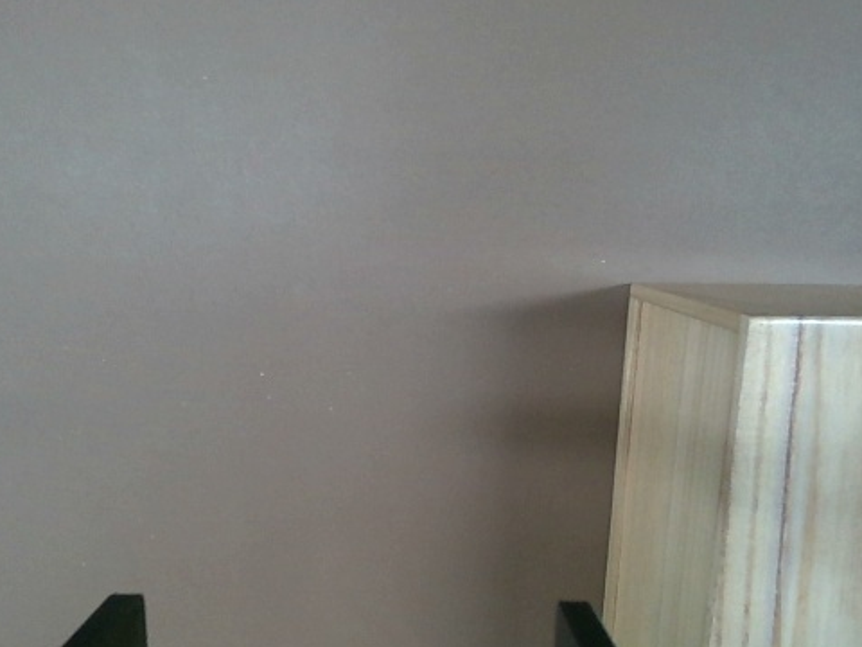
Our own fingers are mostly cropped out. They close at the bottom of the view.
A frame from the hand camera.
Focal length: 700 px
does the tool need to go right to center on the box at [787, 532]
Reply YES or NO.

YES

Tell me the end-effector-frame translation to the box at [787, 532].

right 23.1 cm; down 4.4 cm; forward 22.2 cm

